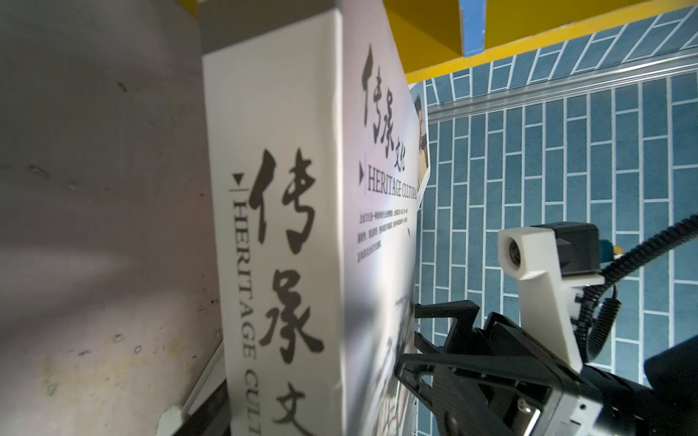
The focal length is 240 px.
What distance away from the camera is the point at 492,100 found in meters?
0.65

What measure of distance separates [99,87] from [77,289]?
7.9cm

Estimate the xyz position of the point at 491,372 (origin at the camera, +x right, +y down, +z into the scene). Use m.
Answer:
(0.091, 0.075, 0.146)

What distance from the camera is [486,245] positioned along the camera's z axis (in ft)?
2.17

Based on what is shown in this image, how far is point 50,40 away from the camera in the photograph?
3.60 inches

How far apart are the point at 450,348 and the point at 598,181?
655mm

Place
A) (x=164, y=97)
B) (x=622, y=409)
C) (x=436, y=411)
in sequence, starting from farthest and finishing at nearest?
1. (x=622, y=409)
2. (x=164, y=97)
3. (x=436, y=411)

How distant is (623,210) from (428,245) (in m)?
0.42

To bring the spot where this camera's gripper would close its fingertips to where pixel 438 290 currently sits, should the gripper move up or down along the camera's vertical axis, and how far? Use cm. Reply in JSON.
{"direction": "down", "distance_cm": 9.2}

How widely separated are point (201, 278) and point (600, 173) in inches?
32.20

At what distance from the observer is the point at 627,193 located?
54.1 cm

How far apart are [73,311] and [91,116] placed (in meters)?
0.07

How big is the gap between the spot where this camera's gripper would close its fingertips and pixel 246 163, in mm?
80

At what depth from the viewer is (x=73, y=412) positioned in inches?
3.84

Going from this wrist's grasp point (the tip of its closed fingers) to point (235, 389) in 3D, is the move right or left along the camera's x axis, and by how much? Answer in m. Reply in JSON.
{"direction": "left", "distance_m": 0.026}

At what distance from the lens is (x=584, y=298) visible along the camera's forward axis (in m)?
0.14

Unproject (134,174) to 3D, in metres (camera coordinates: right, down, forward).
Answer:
(-0.096, -0.028, 0.114)

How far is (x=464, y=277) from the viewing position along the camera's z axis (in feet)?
2.24

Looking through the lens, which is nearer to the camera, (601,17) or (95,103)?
(95,103)

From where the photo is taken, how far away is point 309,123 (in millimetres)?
50

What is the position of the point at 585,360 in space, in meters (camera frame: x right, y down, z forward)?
(0.165, 0.076, 0.163)

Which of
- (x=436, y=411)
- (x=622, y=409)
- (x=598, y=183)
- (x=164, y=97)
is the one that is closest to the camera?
(x=436, y=411)

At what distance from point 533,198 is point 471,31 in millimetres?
637

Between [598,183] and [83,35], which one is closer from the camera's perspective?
[83,35]

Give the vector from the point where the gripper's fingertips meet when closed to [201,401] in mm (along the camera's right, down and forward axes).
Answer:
(-81, 40, 51)

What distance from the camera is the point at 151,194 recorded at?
12.1cm
